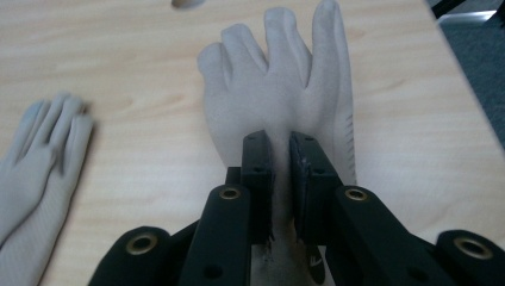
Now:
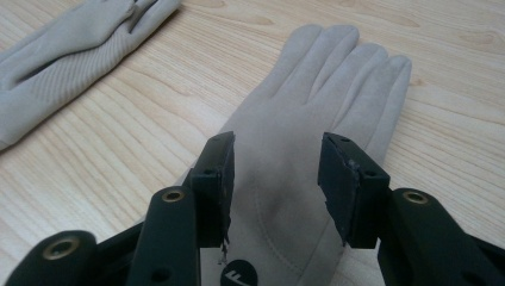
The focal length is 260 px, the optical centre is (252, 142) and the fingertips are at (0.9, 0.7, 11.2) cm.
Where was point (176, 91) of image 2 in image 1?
[140, 201]
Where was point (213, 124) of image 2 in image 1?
[192, 210]
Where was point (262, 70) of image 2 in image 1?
[202, 142]
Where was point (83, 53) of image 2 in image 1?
[28, 219]
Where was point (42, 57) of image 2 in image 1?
out of view
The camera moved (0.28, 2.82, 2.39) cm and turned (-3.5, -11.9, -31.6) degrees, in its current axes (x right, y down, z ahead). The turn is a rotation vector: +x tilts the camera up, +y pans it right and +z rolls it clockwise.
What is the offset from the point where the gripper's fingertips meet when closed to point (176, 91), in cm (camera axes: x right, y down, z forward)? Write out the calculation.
Match in image 1: (140, 201)
Lens distortion: small
Corrected for the turn = (140, 201) rotated by (3.5, 11.9, 31.6) degrees = (189, 133)
Shift in y = 133 - 91 = 42 px
Pixels from centre = 133 - 142 = -9 px
Depth = (focal length * move down - pixels from centre * move ahead) / shift = (260 * 2.82 - (-9) * 2.39) / 42 = (733.2 - (-21.51)) / 42 = 754.71 / 42 = 18.0 cm
Right of the camera = (x - centre x) * depth / focal length = (176 - 252) * 18.0 / 260 = -5.3 cm
Down from the camera = (y - centre y) * depth / focal length = (91 - 142) * 18.0 / 260 = -3.5 cm
Offset = (right, down, depth) - fingertips = (-5.3, -3.5, 18.0) - (0.9, 0.7, 11.2) = (-6.2, -4.2, 6.8) cm
Between the fingers? no
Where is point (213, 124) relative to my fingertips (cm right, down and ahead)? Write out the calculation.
Match in image 1: (192, 210)
Lens distortion: small
Corrected for the turn = (192, 210) rotated by (3.5, 11.9, 31.6) degrees = (224, 167)
Shift in y = 167 - 124 = 43 px
Pixels from centre = 167 - 142 = 25 px
Depth = (focal length * move down - pixels from centre * move ahead) / shift = (260 * 2.82 - 25 * 2.39) / 43 = (733.2 - 59.75) / 43 = 673.45 / 43 = 15.7 cm
Right of the camera = (x - centre x) * depth / focal length = (213 - 252) * 15.7 / 260 = -2.4 cm
Down from the camera = (y - centre y) * depth / focal length = (124 - 142) * 15.7 / 260 = -1.1 cm
Offset = (right, down, depth) - fingertips = (-2.4, -1.1, 15.7) - (0.9, 0.7, 11.2) = (-3.3, -1.8, 4.5) cm
Between the fingers? no
